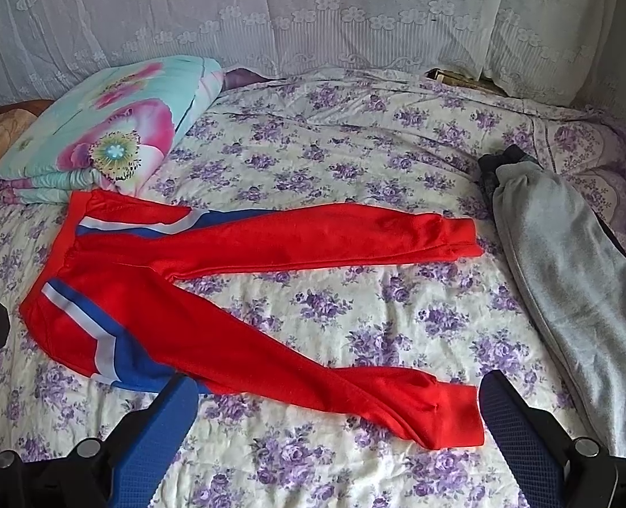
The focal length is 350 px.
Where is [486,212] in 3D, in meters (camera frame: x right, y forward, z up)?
(0.308, 0.566, 0.078)

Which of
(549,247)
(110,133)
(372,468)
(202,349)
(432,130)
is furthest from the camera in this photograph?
(432,130)

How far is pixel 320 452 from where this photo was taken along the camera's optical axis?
1.016 feet

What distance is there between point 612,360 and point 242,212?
58.7 centimetres

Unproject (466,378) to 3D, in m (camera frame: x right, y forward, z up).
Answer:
(0.180, 0.365, -0.146)

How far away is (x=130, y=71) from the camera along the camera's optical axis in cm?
66.7

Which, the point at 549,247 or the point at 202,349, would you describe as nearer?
the point at 202,349

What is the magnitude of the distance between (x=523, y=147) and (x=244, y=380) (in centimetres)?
68.6

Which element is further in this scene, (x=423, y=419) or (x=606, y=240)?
(x=606, y=240)

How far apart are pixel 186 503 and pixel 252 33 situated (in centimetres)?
85.6

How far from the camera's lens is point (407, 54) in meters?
0.62

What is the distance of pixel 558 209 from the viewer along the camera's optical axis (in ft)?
1.52

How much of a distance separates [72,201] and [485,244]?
2.225 feet

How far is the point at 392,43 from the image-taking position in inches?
24.08

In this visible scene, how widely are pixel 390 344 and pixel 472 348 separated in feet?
0.35

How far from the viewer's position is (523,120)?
1.985 ft

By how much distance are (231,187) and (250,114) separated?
0.23m

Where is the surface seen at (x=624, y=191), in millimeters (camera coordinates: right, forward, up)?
(659, 514, 150)

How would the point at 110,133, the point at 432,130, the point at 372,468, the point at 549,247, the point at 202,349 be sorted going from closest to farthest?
1. the point at 372,468
2. the point at 202,349
3. the point at 549,247
4. the point at 110,133
5. the point at 432,130

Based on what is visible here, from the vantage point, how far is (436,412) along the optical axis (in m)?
0.32

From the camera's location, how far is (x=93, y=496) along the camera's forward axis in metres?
0.05

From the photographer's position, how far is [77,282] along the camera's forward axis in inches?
16.62
